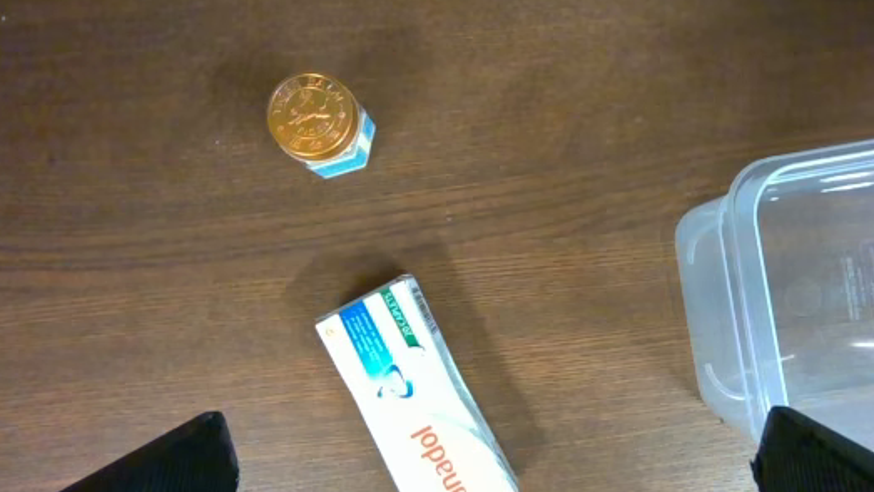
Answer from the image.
gripper move toward the gold lid @ (311, 112) (cm; use signs: + is right and up and forward) ... -8.4, 2.0, 17.2
the container @ (858, 255) depth (from camera) (cm) ... 29.8
